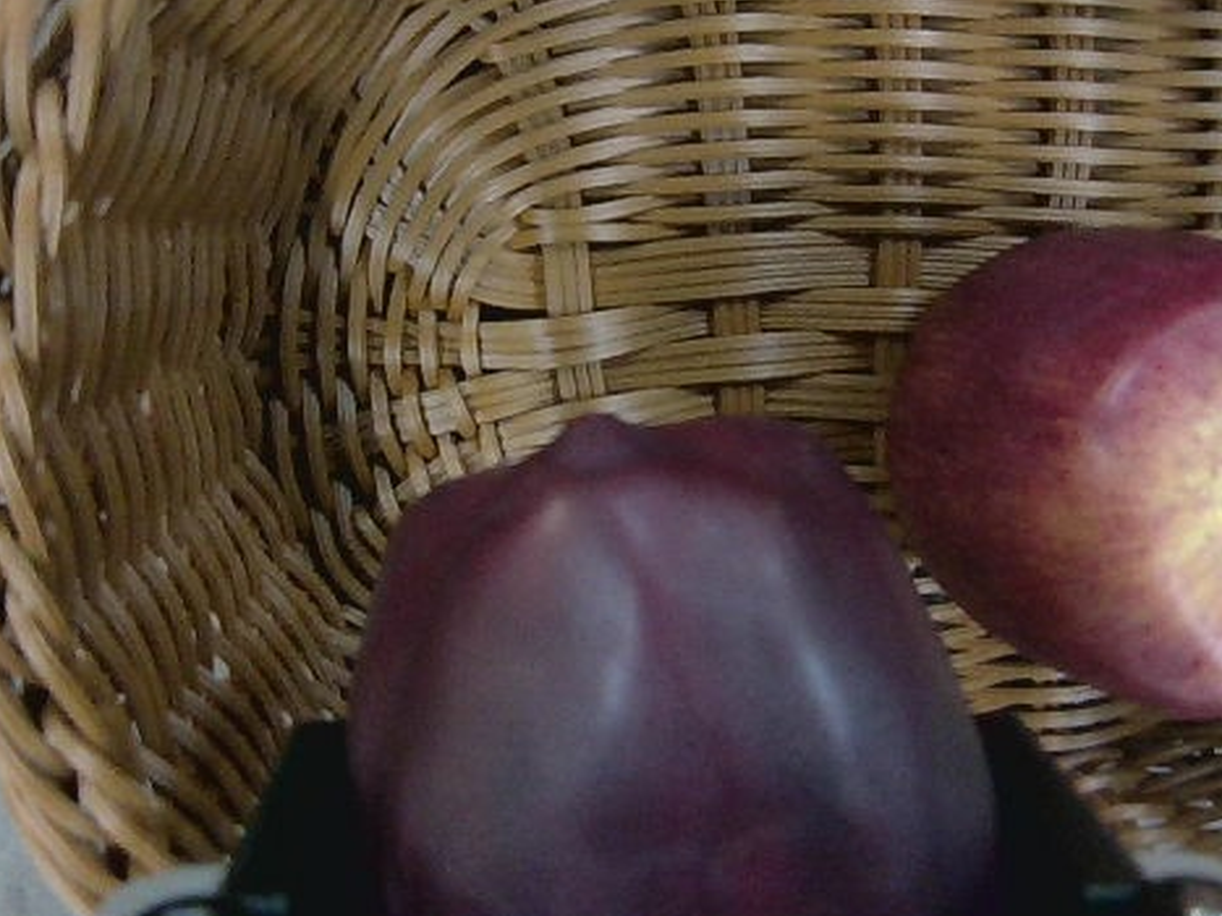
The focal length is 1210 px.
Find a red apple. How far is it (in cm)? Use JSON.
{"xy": [1139, 430], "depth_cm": 17.0}
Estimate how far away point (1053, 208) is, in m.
0.231
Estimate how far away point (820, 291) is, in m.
0.227
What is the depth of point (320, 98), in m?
0.199
